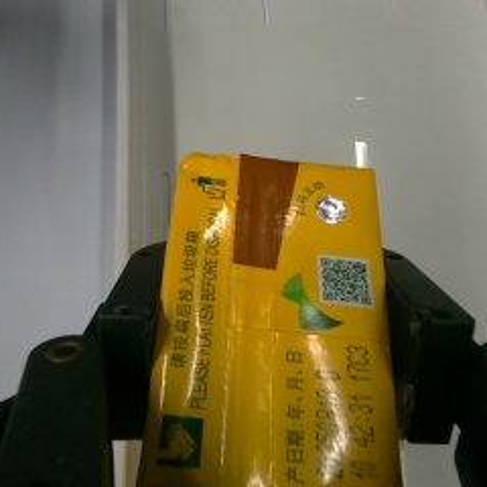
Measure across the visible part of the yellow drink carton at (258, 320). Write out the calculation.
Physical span ≈ 3.9 cm
Edges: (161, 320), (386, 320)
Span in the image = 386 − 161 = 225 px
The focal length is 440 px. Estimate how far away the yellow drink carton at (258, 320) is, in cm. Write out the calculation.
Depth = focal length × physical span ÷ span in the image = 440 × 3.9 ÷ 225 = 7.6 cm
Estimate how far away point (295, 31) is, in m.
0.232
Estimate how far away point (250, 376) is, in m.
0.072
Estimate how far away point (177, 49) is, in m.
0.228
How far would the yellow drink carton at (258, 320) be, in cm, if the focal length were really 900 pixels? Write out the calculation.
Depth = focal length × physical span ÷ span in the image = 900 × 3.9 ÷ 225 = 15.6 cm
